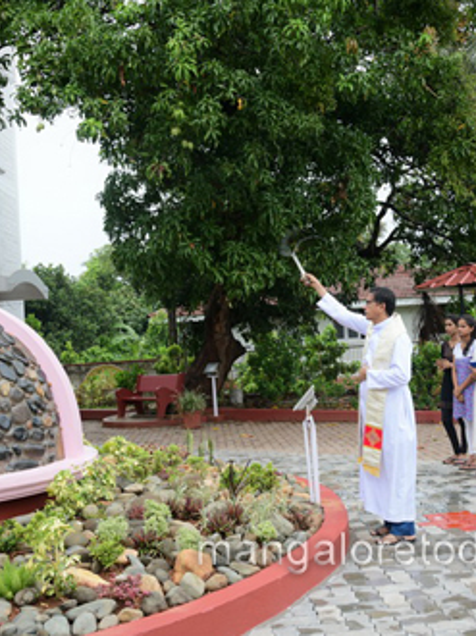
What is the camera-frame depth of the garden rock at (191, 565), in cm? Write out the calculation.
Edge pixels: (172, 570), (214, 570)
Actual size across the view: about 24.4 cm
Size in pixels = 214 - 172 = 42 px
Focal length: about 740 px
Distance = focal length * actual size / size in pixels = 740 * 24.4 / 42 = 429.9 cm
